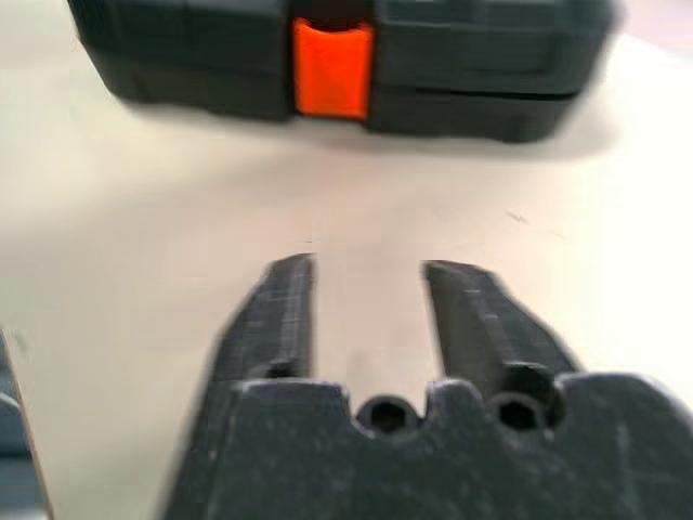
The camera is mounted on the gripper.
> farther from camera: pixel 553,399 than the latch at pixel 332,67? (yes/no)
No
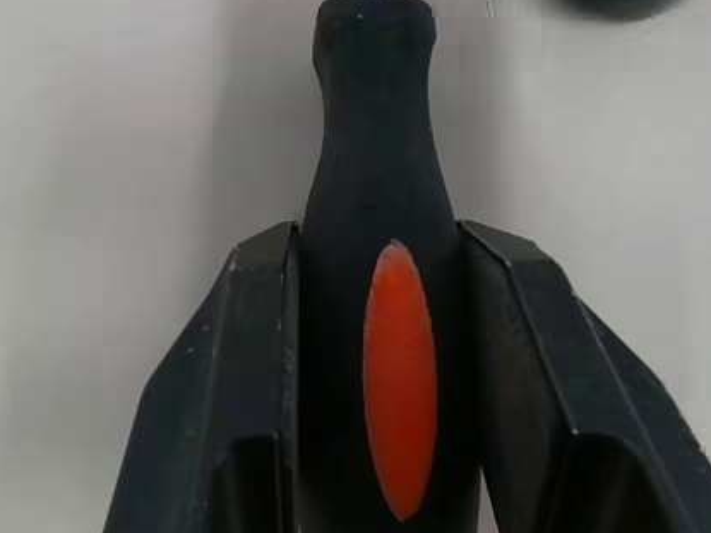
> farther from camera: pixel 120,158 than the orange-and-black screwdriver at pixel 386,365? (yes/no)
Yes
